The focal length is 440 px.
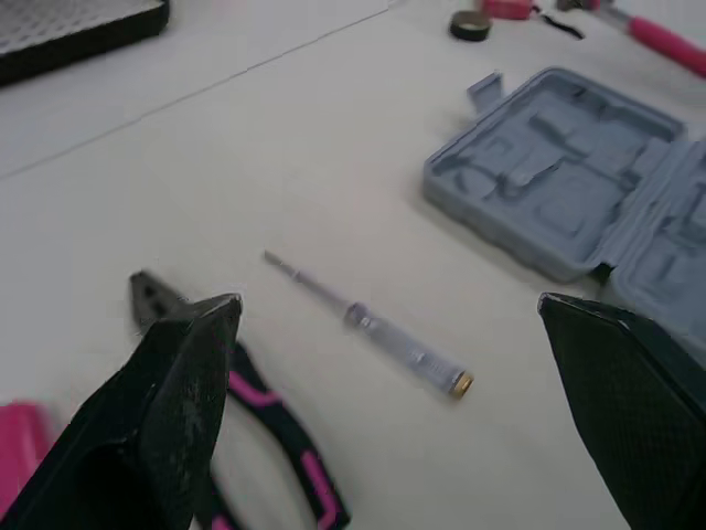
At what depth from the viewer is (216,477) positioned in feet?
0.586

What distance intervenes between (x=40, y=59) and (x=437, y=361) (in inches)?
14.87

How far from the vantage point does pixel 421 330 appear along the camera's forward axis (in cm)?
22.7

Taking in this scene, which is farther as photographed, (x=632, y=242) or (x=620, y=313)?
(x=632, y=242)

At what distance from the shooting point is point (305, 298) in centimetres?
23.5

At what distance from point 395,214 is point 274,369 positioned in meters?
0.124

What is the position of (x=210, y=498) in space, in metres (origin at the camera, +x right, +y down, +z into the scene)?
(-0.056, 0.089, 0.167)

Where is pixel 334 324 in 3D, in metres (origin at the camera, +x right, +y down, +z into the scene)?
(-0.011, 0.030, 0.226)

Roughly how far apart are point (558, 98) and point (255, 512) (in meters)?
0.373

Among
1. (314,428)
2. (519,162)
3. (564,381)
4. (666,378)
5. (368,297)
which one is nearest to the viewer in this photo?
(666,378)

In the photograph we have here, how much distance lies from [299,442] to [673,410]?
0.145 m

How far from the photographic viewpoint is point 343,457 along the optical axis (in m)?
0.186

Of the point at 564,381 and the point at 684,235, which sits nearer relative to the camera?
the point at 564,381

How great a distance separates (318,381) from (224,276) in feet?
0.265

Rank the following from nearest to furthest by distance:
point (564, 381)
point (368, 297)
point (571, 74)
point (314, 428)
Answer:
point (564, 381)
point (314, 428)
point (368, 297)
point (571, 74)

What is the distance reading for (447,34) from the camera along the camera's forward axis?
17.31 inches

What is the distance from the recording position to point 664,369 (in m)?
0.063

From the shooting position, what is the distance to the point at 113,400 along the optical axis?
0.060m

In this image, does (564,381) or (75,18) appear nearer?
(564,381)

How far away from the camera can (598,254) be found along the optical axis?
24.3 centimetres

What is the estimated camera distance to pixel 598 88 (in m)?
0.349

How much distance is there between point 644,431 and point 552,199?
241 millimetres

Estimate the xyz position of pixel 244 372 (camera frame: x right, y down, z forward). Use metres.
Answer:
(-0.050, 0.048, 0.197)
